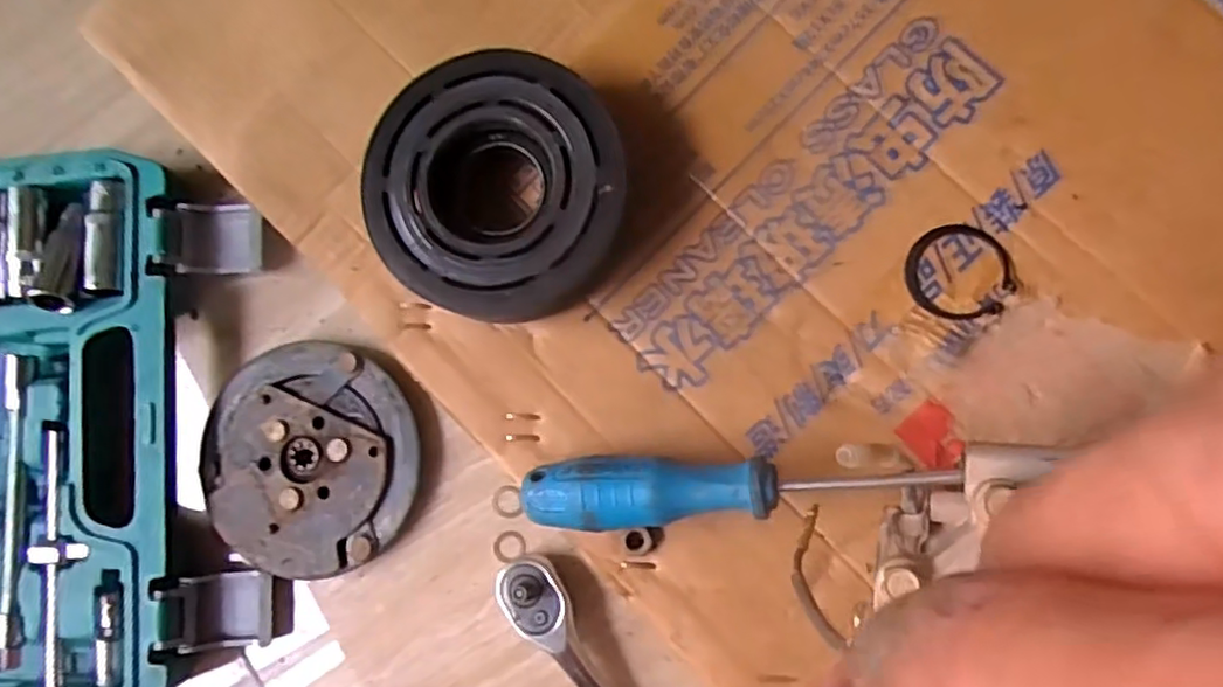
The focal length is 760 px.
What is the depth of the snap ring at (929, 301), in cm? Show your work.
Opposite edges: (903, 274), (1016, 274)
True span ≈ 4.4 cm
Span in pixels = 1016 - 903 = 113 px
Depth = focal length × true span / span in pixels = 760 × 4.4 / 113 = 29.6 cm
